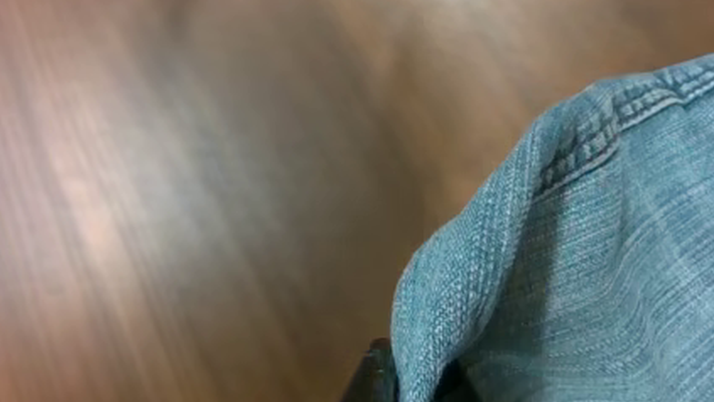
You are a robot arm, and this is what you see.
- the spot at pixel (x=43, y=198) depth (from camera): 28 cm
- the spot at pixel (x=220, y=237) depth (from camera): 25 cm
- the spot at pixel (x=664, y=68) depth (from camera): 19 cm
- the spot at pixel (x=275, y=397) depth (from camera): 23 cm
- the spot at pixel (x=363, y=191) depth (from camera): 23 cm
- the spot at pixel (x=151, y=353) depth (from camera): 25 cm
